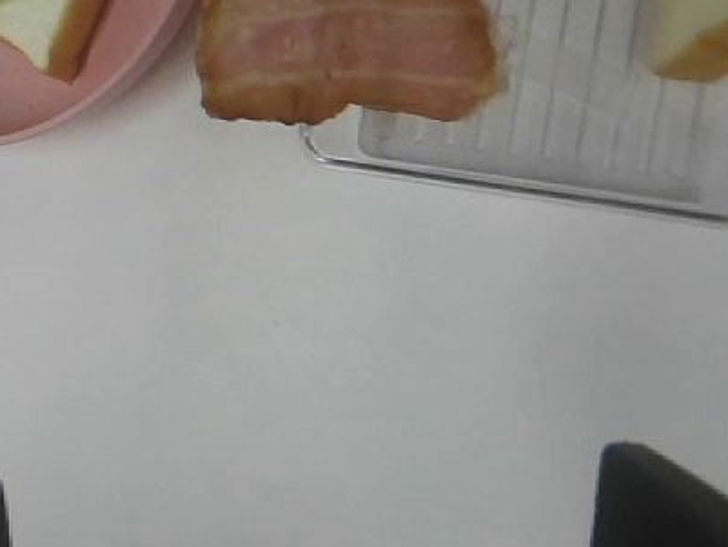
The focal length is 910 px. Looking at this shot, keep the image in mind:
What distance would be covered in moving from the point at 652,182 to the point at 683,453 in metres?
0.09

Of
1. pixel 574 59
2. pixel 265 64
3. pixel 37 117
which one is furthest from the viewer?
pixel 37 117

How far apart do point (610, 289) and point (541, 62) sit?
80 millimetres

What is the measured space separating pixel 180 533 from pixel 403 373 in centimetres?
10.9

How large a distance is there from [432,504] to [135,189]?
0.16m

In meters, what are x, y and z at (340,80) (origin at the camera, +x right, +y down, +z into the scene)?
(-0.007, -0.059, 0.278)

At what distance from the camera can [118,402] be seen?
35.0 cm

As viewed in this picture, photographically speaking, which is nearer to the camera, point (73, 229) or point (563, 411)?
point (563, 411)

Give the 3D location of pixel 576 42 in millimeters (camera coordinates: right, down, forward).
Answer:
(71, -77, 315)

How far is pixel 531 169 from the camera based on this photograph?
12.53 inches

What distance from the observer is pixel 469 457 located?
1.061 feet

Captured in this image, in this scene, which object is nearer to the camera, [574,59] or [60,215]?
[574,59]

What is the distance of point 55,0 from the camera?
32.8 centimetres

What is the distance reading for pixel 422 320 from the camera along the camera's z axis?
326 millimetres

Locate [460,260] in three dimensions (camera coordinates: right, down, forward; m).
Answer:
(0.034, -0.004, 0.324)

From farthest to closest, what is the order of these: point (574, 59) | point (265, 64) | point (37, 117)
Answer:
point (37, 117)
point (574, 59)
point (265, 64)

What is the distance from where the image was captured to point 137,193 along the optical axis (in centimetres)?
34.9

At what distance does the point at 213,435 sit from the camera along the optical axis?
343 millimetres

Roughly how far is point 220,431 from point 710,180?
0.19m

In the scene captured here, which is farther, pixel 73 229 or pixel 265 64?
pixel 73 229

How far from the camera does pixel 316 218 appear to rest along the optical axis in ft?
1.10

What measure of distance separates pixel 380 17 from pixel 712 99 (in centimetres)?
11.1

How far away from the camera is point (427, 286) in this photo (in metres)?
0.33
